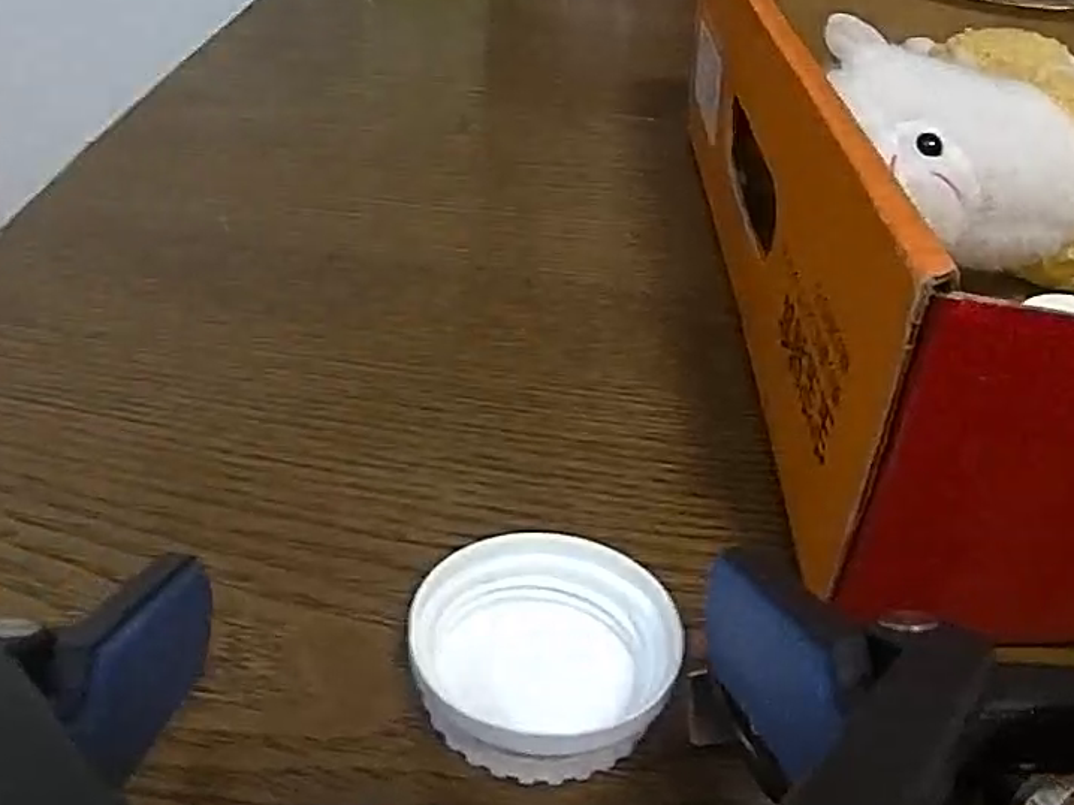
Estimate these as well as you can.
What's the distance to the cardboard box @ (x=995, y=467) from the camera position? I need it in centimetres. Just the number.
15.3
Determine the physical width of the white cap @ (x=546, y=650). I need it in centimetres. Just the number.
4.0
Between the cardboard box @ (x=995, y=467) and the white cap @ (x=546, y=650), how far is it? I need it in centimetres. Just the number.
7.3
